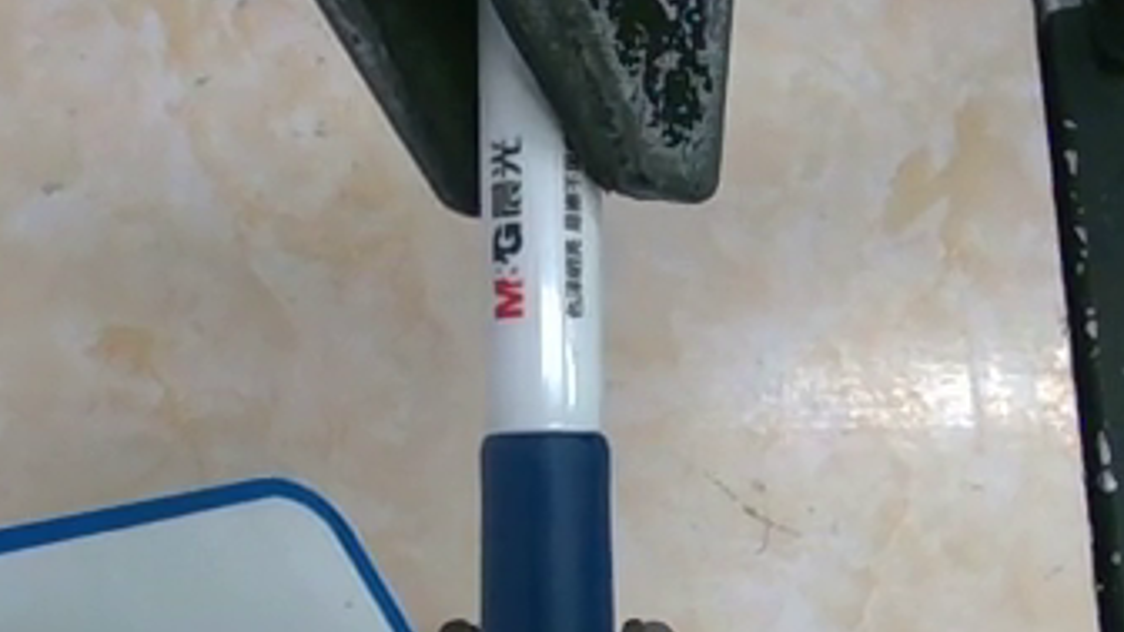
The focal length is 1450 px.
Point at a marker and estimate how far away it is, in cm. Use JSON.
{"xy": [543, 453], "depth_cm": 11.9}
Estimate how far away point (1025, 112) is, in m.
0.442
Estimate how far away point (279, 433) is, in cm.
41.8
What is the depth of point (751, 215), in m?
0.434
